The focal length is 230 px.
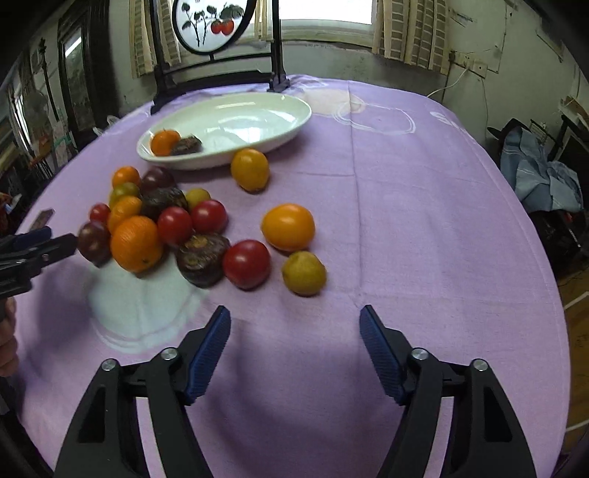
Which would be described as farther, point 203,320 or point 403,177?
point 403,177

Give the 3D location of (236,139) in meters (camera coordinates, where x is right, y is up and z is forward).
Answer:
(-0.080, 0.151, 0.275)

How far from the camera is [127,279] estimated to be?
0.152 metres

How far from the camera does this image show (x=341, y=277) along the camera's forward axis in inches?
6.12

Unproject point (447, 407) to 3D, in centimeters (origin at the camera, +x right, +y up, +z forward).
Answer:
(9.5, -9.9, 9.2)

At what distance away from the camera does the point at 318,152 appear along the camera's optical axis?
0.843 ft

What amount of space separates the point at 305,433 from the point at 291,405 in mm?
19

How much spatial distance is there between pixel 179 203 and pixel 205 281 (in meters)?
0.070

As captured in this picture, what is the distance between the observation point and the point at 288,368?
4.66 inches

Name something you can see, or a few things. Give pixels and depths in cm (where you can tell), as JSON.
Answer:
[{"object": "orange mandarin", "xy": [165, 142], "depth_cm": 23.7}, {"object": "dark brown fruit", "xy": [186, 145], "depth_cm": 22.9}, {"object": "white plate", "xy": [257, 135]}, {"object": "yellow-green fruit", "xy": [304, 273], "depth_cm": 13.6}]

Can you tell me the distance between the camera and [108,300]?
139mm

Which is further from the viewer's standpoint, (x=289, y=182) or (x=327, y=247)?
(x=289, y=182)

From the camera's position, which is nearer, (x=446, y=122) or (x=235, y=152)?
(x=235, y=152)

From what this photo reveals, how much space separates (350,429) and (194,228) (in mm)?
174

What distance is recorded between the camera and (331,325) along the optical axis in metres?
0.134

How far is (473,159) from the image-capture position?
0.881ft

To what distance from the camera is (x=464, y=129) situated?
36.8 centimetres

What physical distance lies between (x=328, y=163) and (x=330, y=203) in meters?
0.069
